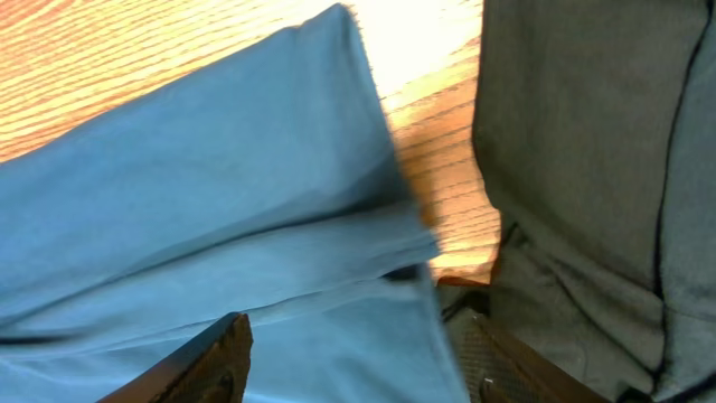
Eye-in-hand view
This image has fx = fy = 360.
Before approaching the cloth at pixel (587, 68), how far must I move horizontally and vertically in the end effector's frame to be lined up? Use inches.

Right: 4.5 inches and up: 2.2 inches

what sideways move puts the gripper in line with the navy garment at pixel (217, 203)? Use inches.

Left: 3.6 inches

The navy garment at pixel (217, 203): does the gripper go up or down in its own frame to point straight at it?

Down

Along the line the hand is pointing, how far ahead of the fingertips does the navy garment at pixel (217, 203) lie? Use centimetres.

14.4 centimetres

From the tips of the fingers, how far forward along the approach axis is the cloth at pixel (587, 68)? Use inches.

4.6 inches

